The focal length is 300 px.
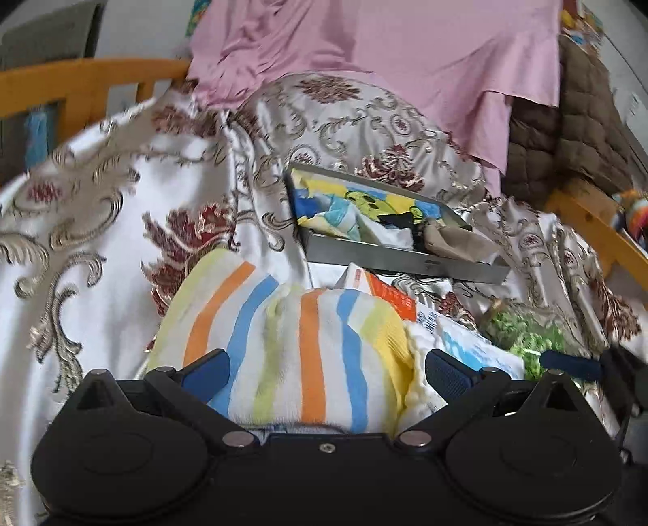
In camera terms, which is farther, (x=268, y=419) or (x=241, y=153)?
(x=241, y=153)

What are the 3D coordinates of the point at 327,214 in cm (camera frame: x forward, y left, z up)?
(33.8, 0.0, 7.4)

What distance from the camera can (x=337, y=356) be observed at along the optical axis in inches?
6.12

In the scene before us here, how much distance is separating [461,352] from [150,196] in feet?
0.933

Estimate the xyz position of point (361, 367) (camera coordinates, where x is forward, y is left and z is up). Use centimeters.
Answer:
(15.6, -1.8, -4.6)

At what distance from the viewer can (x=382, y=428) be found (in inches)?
5.30

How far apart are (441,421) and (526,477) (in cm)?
2.9

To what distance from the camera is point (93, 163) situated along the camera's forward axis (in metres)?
0.220

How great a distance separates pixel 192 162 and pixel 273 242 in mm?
132

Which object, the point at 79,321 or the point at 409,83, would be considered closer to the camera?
the point at 79,321

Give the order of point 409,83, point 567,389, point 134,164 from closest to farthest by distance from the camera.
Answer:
point 567,389 < point 134,164 < point 409,83

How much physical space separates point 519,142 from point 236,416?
1.015 metres

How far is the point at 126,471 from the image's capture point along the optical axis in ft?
0.133

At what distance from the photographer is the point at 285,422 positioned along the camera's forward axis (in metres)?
0.127

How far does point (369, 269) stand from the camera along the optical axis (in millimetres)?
375

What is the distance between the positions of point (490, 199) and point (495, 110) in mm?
280

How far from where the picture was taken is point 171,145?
0.981 ft

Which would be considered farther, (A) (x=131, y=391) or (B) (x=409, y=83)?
(B) (x=409, y=83)

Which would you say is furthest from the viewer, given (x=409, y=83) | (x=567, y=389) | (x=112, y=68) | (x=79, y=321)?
(x=409, y=83)

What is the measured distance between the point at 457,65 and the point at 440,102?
7.12 inches

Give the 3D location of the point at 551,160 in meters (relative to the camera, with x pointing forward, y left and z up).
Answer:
(0.660, -0.658, 0.352)

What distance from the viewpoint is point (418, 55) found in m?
0.832

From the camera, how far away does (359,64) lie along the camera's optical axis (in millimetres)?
825
